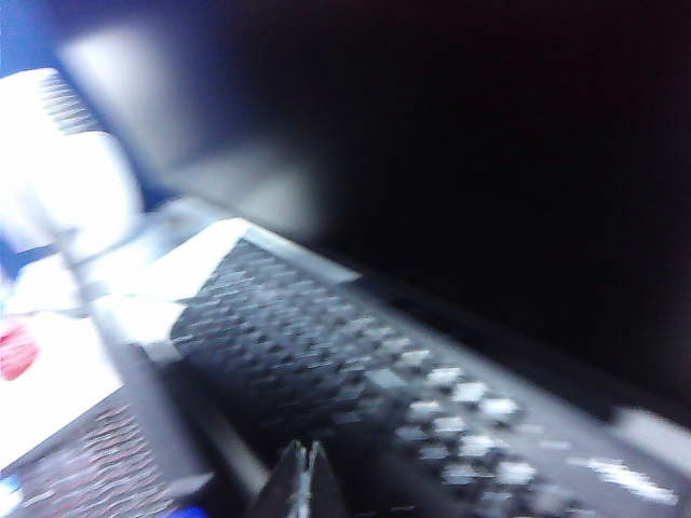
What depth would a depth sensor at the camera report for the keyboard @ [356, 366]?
368 millimetres

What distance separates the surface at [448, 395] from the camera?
321 millimetres

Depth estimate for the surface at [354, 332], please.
386 millimetres

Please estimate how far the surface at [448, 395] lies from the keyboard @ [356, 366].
76 millimetres

